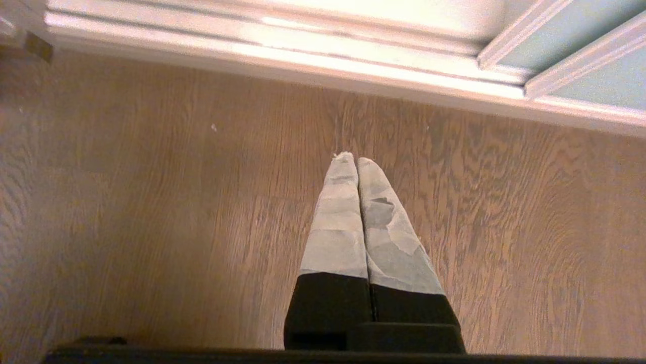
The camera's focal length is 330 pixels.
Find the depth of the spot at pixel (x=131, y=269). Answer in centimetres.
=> 58.3 cm
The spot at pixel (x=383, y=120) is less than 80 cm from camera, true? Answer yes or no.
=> Yes
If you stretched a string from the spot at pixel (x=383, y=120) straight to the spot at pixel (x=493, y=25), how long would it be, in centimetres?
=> 24.3 cm
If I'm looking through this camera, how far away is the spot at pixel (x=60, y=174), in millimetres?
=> 589 mm
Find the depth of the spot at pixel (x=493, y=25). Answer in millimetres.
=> 556 mm
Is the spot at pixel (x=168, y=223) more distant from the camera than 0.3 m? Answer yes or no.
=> Yes
